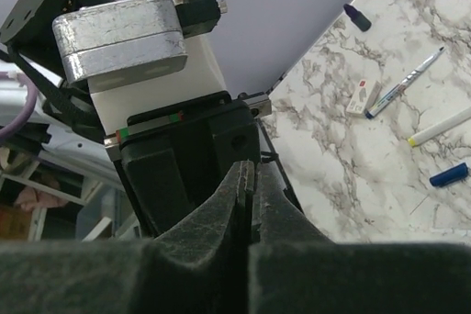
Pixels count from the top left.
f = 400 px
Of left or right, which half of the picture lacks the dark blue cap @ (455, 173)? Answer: Left
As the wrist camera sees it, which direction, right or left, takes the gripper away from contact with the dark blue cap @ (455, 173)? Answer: Left
